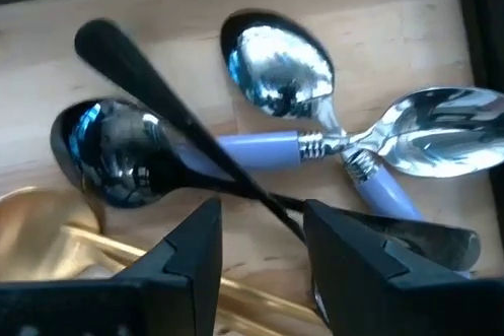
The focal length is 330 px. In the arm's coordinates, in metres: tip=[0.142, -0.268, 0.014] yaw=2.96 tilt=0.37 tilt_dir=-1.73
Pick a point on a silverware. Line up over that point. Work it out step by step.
Silverware: at (244, 164)
Where the gripper would land: (268, 203)
Gap right in the picture ≈ -0.009 m
Gap up in the picture ≈ 0.015 m
Picture right, in the arm's axes = (cos(yaw), sin(yaw)) = (cos(2.96), sin(2.96)) = (-0.984, 0.181)
Picture up, in the arm's axes = (-sin(yaw), cos(yaw)) = (-0.181, -0.984)
Move = gap right · picture right + gap up · picture up = -0.009 · (-0.984, 0.181) + 0.015 · (-0.181, -0.984) = (0.006, -0.016) m
Goal = tip + move = (0.142, -0.268) + (0.006, -0.016) = (0.148, -0.284) m
Length of the move = √(0.006² + (-0.016)²) = 0.017 m
Lined up before the move (within 0.02 m)? 0.017 < 0.02, so yes
